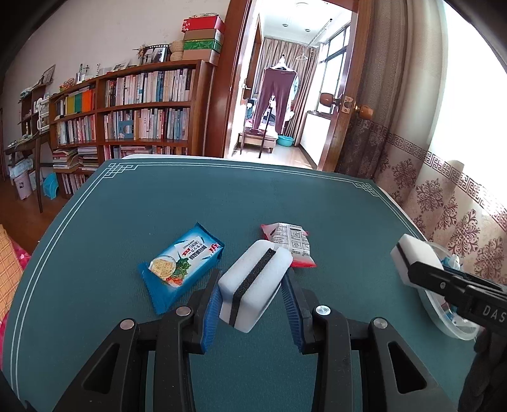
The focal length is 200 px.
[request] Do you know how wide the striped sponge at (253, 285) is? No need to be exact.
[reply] 3 cm
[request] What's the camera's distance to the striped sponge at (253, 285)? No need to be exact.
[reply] 10 cm
